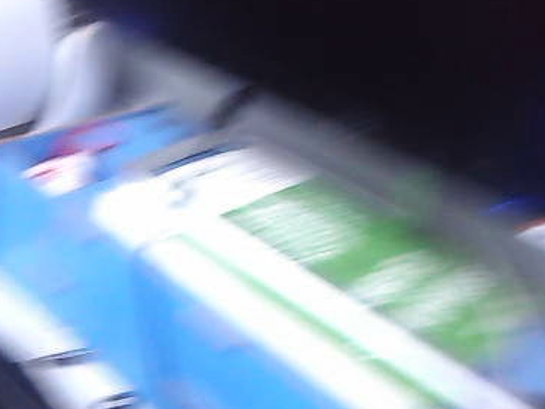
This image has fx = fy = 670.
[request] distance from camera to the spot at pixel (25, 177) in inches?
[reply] 19.0
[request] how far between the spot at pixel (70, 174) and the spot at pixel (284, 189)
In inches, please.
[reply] 6.5
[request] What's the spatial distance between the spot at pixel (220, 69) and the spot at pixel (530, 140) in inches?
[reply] 8.2
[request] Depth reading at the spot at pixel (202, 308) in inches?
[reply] 16.2
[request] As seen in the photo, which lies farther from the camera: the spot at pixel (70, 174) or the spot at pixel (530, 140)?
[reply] spot at pixel (70, 174)
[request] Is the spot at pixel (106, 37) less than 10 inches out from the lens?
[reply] no
